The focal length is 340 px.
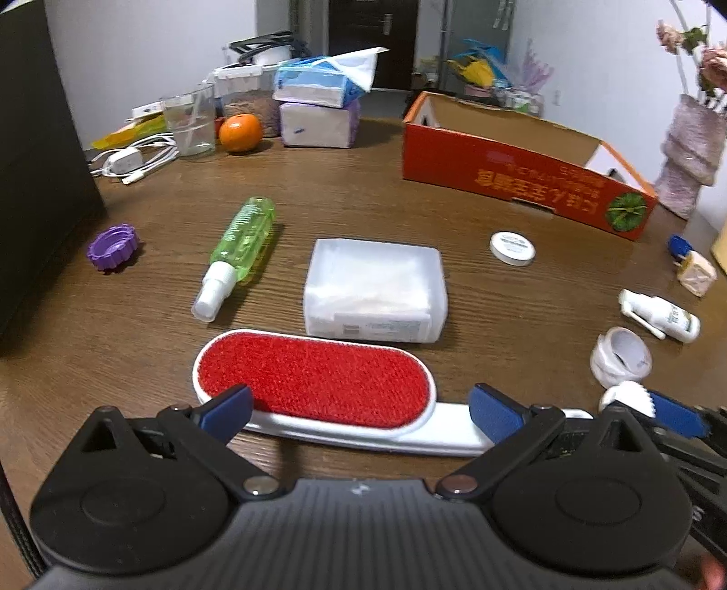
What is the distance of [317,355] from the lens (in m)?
0.17

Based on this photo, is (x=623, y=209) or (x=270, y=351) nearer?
(x=270, y=351)

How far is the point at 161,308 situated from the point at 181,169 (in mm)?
276

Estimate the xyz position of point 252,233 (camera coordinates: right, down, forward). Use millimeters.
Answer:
(-86, -55, 254)

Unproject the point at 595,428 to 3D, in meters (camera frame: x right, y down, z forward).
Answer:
(0.065, 0.035, 0.074)

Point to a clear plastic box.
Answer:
[375,291]

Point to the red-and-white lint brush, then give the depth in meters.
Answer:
[314, 377], 0.162 meters

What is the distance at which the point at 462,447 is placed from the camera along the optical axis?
150mm

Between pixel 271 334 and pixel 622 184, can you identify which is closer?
pixel 271 334

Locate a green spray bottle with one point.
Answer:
(241,250)

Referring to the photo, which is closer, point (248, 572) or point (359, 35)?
point (248, 572)

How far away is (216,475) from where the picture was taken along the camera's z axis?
0.202 feet

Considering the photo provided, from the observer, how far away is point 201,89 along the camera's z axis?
14.29 inches

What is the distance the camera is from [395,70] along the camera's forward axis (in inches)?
144.61

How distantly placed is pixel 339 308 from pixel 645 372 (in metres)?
0.21

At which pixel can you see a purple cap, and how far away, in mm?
[114, 246], 255 mm

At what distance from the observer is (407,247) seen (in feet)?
0.72

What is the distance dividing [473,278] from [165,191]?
14.53 inches

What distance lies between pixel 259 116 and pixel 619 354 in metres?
0.53

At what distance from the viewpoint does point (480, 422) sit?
0.414 feet

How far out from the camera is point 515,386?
193 mm

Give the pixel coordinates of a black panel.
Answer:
(32, 182)
